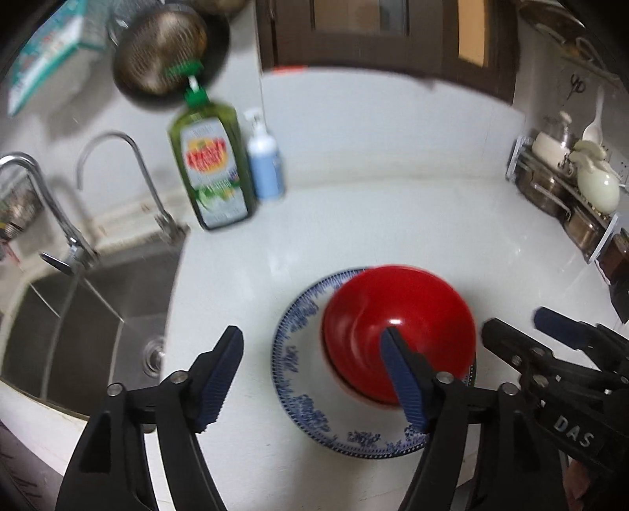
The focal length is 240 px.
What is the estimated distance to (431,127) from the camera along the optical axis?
444mm

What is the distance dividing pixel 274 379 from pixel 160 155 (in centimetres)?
45.6

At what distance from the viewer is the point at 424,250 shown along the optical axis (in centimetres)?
35.6

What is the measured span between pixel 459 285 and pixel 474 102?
19.00 inches

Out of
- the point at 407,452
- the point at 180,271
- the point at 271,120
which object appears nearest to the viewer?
the point at 407,452

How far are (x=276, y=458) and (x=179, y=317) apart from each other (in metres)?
0.222

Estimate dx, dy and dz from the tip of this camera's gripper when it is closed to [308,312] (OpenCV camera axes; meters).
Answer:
(-0.004, 0.016, 0.136)

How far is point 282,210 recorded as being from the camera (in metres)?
0.445

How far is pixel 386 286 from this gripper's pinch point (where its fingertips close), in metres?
0.105

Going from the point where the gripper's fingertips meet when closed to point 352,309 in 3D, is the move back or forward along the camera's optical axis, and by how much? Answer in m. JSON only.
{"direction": "forward", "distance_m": 0.072}

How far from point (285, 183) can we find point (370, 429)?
18.12 inches

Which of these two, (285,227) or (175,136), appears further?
(285,227)

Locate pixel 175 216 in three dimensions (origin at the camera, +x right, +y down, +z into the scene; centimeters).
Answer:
(-29.8, -11.1, 46.1)

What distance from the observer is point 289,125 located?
1.344ft

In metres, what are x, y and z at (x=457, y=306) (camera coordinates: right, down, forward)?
(0.125, 0.033, 0.178)

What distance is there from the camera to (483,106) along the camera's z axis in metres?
0.396

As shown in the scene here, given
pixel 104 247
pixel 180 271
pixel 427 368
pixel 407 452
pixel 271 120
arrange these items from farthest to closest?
pixel 104 247
pixel 271 120
pixel 180 271
pixel 407 452
pixel 427 368

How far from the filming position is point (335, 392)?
8.22 inches

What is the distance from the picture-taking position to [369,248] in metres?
0.364

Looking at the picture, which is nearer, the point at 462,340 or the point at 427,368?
the point at 427,368

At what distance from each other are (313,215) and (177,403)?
15.63 inches

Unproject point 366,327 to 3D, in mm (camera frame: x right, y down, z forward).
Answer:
(49, 54, 206)

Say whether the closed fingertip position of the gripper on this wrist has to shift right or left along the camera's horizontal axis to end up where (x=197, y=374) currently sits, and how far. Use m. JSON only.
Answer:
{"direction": "left", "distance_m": 0.042}

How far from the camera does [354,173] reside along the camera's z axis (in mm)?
497

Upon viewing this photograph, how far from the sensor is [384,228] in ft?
1.301

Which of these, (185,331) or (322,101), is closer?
(185,331)
